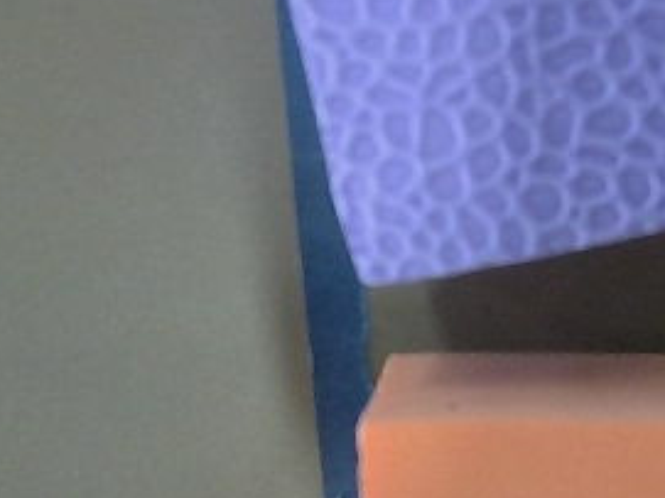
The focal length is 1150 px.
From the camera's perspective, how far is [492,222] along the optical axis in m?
0.117

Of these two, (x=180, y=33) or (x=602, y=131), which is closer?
(x=602, y=131)

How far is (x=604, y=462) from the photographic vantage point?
11.9 centimetres

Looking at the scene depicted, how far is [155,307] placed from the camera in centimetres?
19.4

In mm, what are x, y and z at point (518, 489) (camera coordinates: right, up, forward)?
(20, -26, 121)

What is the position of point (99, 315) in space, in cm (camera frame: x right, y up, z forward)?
(-3.7, -1.1, 19.5)

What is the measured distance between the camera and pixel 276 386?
193 mm

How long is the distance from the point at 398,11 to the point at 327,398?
3.56 inches

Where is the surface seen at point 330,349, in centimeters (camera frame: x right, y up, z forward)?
(0.0, -1.7, 19.0)

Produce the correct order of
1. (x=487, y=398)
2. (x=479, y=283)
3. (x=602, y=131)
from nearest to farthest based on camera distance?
(x=602, y=131) < (x=487, y=398) < (x=479, y=283)

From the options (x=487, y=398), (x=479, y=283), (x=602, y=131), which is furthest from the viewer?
(x=479, y=283)

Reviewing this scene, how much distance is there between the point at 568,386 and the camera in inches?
5.71

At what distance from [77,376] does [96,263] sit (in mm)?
19

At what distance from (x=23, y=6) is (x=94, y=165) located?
0.026 metres

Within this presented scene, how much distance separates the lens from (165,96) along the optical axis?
189mm

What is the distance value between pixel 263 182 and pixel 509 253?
3.05 inches

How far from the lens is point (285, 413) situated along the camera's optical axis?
0.633 ft

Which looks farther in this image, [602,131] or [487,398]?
[487,398]

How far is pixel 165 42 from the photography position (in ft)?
0.614

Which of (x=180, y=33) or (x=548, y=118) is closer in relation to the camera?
(x=548, y=118)

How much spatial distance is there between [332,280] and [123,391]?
0.040 meters

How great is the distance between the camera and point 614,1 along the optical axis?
11.2cm
